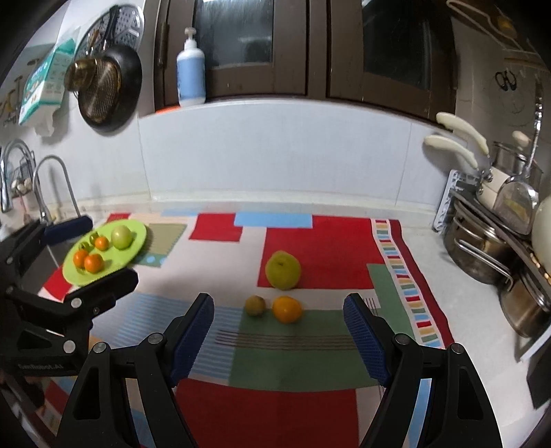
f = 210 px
Judged by actual dimensions rather than image size, the smaller of the orange near (286, 308) and the pale green apple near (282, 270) is the orange.
the way the lime-green plate near (115, 258) has to move sideways to be horizontally centred in the shot: right.
To reach the lime-green plate near (115, 258), the pale green apple would have to move horizontally in the image, toward the left.
Horizontal move in the image needed to bring the orange near (286, 308) to the lime-green plate near (115, 258): left.
